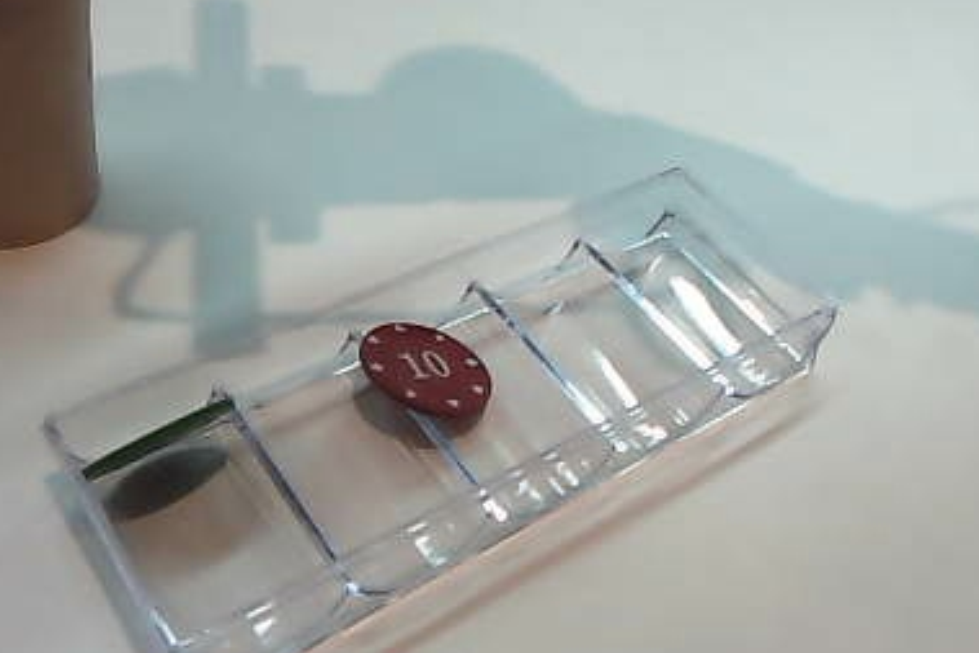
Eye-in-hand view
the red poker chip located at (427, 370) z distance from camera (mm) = 328
